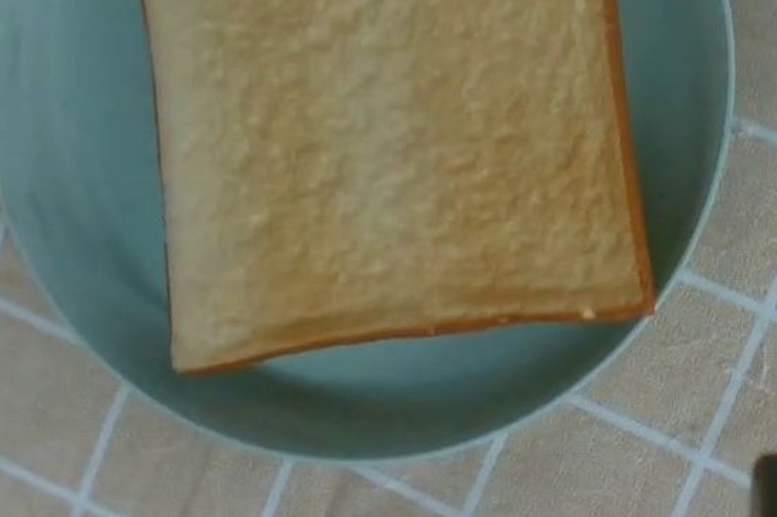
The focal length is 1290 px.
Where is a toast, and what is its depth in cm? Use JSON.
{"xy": [401, 179], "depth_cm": 29.0}
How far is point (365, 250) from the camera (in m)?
0.291
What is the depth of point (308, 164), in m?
0.294
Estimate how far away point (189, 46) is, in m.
0.299
